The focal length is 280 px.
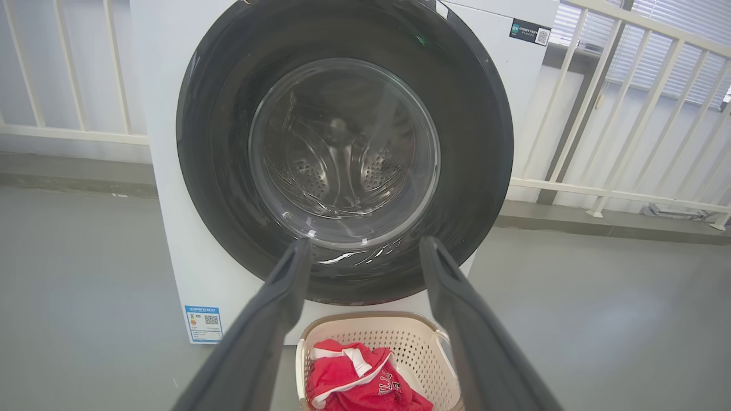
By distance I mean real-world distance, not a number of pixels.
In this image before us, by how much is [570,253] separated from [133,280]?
6.013 ft

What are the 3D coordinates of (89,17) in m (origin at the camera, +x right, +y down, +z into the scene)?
(-1.167, -0.854, 1.061)

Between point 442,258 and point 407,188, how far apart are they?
44.3cm

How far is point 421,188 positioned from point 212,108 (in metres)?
0.354

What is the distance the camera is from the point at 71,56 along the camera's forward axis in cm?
110.7

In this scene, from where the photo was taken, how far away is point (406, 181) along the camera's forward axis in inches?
20.39

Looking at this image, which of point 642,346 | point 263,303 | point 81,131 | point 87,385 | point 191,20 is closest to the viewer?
point 263,303

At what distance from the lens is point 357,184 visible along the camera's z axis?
1.754ft

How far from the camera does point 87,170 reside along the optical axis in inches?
51.79

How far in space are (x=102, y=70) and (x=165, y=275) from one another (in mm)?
1046

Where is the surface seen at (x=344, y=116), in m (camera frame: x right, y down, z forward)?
(-0.040, -0.176, 0.467)

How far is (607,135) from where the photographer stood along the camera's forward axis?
150.9 centimetres

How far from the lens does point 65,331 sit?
634mm

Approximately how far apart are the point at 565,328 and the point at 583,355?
0.348 feet

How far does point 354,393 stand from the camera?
0.492m

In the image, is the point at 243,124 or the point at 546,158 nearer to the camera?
the point at 243,124

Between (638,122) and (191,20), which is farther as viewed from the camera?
(638,122)

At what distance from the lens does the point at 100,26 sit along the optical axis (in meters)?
1.081

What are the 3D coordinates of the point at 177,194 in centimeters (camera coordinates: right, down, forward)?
(-33.1, -4.7, 47.4)

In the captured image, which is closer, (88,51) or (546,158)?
(88,51)

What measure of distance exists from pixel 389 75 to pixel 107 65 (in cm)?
147.0

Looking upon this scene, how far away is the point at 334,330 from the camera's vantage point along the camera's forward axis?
2.017 ft

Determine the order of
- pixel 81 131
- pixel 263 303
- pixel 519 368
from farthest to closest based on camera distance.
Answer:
pixel 81 131, pixel 263 303, pixel 519 368
